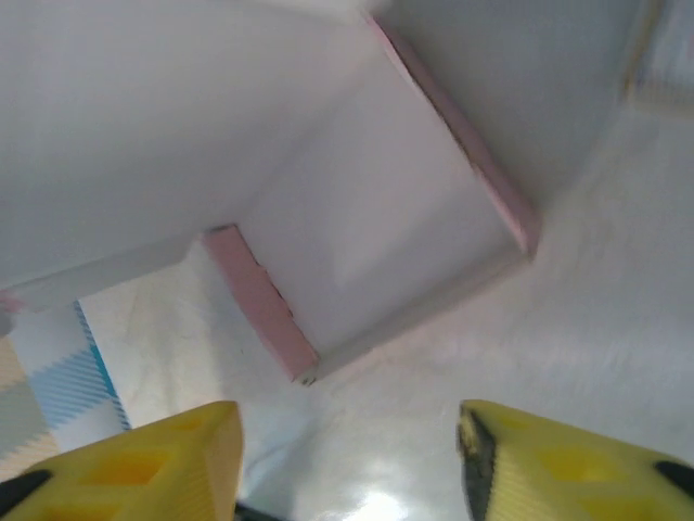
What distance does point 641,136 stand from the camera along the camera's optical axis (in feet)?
0.591

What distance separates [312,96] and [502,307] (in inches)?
6.32

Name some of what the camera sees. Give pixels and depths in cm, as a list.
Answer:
- box (369, 217): 27.1 cm

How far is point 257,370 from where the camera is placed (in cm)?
39.2

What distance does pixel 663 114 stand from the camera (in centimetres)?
17.4

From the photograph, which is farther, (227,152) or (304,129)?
(304,129)

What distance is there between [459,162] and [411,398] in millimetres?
166

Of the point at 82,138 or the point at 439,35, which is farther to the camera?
the point at 439,35

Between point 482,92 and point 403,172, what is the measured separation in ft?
0.195

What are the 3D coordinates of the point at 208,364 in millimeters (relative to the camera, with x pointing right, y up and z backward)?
(-137, -105, -437)

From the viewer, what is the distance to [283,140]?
0.879 ft

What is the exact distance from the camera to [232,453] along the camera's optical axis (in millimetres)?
88

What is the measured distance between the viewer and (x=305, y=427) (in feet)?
1.245

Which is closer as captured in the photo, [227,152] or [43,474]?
[43,474]

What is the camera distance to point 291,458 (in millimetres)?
408

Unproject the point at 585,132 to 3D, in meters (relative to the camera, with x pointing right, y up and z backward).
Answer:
(0.110, 0.058, -0.191)

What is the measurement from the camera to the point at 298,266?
320 mm

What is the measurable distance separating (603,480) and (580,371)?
0.620 feet
